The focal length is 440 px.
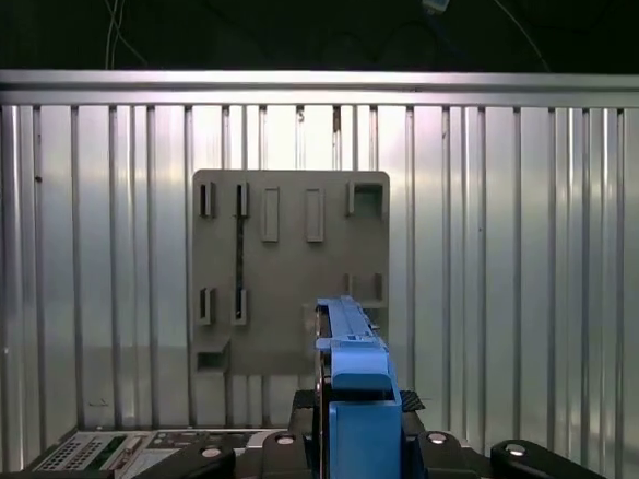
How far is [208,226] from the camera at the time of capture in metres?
0.459

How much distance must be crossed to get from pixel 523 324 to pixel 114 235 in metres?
0.460

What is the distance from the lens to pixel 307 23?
129.2 centimetres

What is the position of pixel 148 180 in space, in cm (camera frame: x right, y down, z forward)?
(-18.4, -6.3, 46.8)

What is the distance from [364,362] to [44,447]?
1.638 ft

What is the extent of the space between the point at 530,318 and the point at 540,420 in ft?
0.379

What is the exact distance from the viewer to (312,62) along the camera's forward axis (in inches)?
51.01

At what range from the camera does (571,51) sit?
1.311 metres

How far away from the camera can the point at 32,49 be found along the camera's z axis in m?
1.297

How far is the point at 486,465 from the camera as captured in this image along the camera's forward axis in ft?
0.357

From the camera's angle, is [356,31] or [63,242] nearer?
[63,242]

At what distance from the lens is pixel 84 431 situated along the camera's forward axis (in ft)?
1.487

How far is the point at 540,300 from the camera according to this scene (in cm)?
47.7

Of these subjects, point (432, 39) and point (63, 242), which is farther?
point (432, 39)

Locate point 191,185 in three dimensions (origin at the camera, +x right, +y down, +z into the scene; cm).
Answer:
(-13.6, -5.8, 46.6)

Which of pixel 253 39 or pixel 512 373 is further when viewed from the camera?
pixel 253 39

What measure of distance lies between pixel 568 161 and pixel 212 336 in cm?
43.7

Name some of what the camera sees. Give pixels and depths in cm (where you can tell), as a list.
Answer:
- disk (348, 338)
- holder plate (290, 272): 46.1 cm
- teach pendant (82, 455): 40.0 cm
